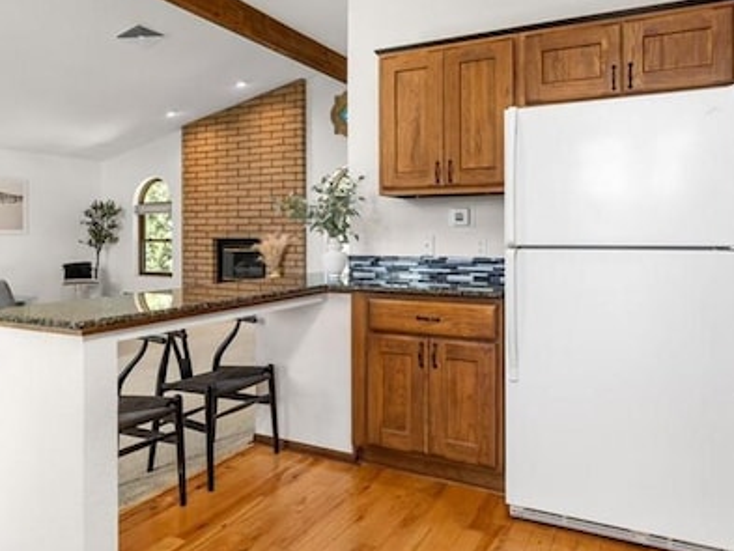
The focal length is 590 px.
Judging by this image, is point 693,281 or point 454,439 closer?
point 693,281

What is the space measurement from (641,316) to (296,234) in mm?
5906

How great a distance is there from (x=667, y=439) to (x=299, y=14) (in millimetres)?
4411

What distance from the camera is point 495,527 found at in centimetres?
235

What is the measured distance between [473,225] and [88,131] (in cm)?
663

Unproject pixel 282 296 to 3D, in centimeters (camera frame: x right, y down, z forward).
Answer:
(-37, 9, 267)

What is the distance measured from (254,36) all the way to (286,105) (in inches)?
105

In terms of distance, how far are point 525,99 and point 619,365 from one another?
122 centimetres

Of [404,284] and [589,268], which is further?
[404,284]

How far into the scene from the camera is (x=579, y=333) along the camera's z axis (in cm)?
221

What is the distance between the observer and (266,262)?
767 cm

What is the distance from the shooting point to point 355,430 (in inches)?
117

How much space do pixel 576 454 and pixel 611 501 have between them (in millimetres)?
200

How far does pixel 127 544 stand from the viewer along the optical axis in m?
2.25

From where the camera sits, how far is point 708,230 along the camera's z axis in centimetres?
198

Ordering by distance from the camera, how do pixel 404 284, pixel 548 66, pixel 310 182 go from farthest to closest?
pixel 310 182 > pixel 404 284 > pixel 548 66

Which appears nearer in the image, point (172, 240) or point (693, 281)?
point (693, 281)

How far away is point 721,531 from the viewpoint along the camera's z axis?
79.3 inches

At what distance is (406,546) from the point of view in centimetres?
222

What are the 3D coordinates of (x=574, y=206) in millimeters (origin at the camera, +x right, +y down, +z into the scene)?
(790, -264, 2188)

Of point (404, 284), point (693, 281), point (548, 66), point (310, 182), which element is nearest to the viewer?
point (693, 281)

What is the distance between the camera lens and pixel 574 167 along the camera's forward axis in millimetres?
2182

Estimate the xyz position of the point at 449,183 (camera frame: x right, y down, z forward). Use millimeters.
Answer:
(403, -446, 2810)
